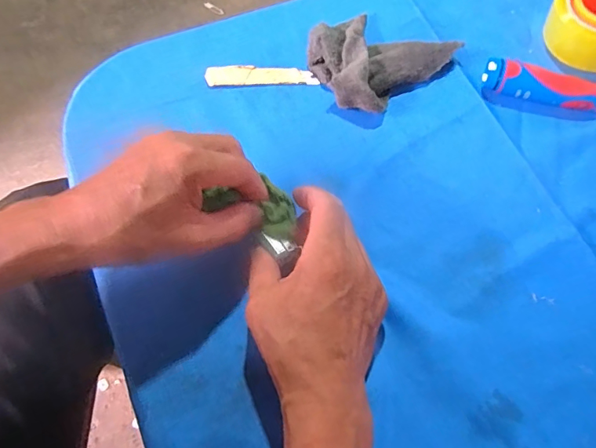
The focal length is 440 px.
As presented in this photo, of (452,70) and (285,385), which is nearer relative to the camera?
(285,385)

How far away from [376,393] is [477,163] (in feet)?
0.733

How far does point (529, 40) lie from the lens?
467 millimetres

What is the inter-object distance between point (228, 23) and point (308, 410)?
15.99 inches

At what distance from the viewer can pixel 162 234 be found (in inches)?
11.19

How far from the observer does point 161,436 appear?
31.0 cm

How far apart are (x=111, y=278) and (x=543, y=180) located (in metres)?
0.375

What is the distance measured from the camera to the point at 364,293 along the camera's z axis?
29.2 cm

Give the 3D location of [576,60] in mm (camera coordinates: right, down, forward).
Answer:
(293, -172, 439)

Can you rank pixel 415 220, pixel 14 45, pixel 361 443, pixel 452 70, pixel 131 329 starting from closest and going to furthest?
pixel 361 443
pixel 131 329
pixel 415 220
pixel 452 70
pixel 14 45

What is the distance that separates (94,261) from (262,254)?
11.2 cm

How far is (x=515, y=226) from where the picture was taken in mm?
368

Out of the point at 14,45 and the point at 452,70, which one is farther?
the point at 14,45

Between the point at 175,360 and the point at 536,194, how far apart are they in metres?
0.328

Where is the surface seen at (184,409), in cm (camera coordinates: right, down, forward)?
(-7.7, 12.6, 31.8)

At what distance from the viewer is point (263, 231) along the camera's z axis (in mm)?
339

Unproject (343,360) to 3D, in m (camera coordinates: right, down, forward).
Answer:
(0.029, 0.083, 0.276)

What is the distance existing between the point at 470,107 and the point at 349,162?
0.458 feet

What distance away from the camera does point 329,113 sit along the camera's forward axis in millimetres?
428

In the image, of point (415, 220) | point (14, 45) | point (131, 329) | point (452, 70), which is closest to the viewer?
point (131, 329)

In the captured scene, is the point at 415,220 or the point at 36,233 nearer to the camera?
the point at 36,233

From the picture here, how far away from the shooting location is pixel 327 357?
272mm

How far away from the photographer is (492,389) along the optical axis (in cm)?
30.9
